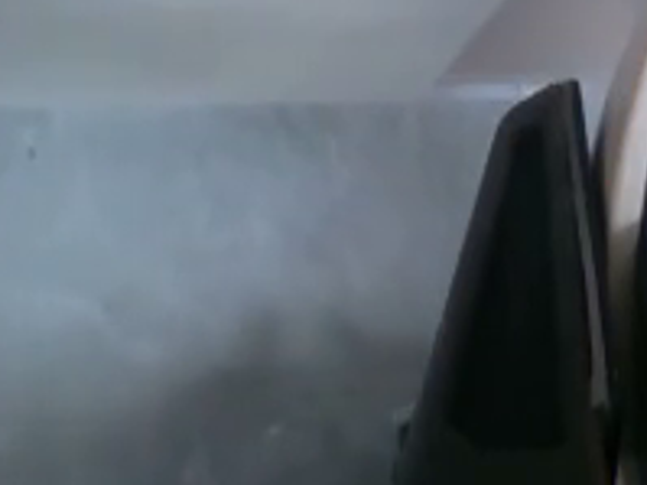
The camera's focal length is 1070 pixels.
| more distant: the spot at [281, 11] or the spot at [251, 271] | the spot at [251, 271] |
| distance from camera to the spot at [115, 323] | 88.0 cm |
| camera-to-spot at [268, 379] distance | 89.0 cm |
| the spot at [14, 372] depth estimate | 86.8 cm |
| the spot at [320, 330] distance to camera | 89.9 cm |
| the spot at [212, 428] distance to camera | 88.1 cm |
